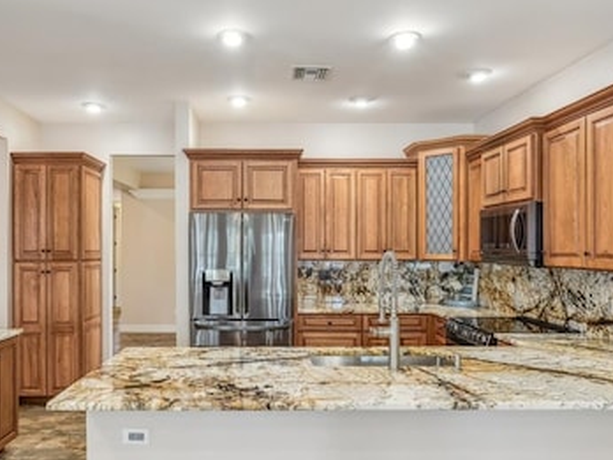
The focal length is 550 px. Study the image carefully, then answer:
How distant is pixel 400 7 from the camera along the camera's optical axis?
3170 millimetres

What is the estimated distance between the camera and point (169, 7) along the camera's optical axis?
309cm

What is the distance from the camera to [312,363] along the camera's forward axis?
2826mm

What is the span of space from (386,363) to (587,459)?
0.97m

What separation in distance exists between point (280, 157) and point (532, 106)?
2.16 meters

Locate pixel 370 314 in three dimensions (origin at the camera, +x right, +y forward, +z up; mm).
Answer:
(583, 5166, -788)

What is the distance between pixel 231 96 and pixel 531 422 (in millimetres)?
3515

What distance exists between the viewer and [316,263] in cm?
586

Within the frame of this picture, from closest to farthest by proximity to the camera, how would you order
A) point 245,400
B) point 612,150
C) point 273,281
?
point 245,400, point 612,150, point 273,281

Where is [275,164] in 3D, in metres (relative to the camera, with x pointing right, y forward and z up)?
(-0.29, 5.05, 0.59)

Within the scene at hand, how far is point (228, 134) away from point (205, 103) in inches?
30.1

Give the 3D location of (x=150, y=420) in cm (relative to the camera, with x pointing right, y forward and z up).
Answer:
(-69, 236, -83)

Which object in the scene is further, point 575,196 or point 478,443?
point 575,196

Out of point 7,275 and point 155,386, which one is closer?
point 155,386

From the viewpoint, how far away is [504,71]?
14.3 feet

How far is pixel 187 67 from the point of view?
13.4 ft

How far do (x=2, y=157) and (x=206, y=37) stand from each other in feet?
9.22

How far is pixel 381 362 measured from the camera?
294 cm

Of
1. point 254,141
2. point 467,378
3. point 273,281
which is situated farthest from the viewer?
point 254,141

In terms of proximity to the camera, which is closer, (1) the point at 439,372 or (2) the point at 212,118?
(1) the point at 439,372

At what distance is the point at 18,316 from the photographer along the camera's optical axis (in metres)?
5.14

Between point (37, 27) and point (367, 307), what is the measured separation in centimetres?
367

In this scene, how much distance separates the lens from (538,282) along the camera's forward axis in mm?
4594
